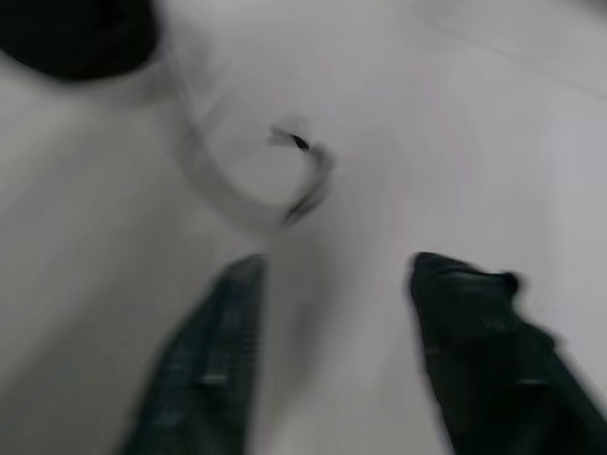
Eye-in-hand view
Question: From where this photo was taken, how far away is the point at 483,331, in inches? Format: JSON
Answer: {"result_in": 2.6}

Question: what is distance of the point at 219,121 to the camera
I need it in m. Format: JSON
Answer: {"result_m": 0.190}

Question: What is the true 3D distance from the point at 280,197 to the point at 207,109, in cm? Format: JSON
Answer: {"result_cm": 6.7}

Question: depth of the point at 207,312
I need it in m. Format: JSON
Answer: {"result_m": 0.071}

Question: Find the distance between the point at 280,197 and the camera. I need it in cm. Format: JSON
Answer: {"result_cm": 17.0}

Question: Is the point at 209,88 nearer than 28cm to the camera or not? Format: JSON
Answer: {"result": true}

